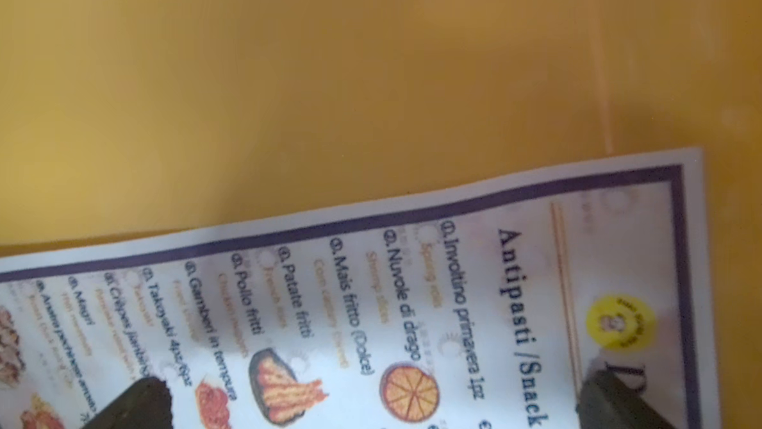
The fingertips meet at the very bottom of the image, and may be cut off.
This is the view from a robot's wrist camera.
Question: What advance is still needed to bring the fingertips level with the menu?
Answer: About 9 millimeters.

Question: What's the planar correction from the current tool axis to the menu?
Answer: 1 millimeter left; 9 millimeters up.

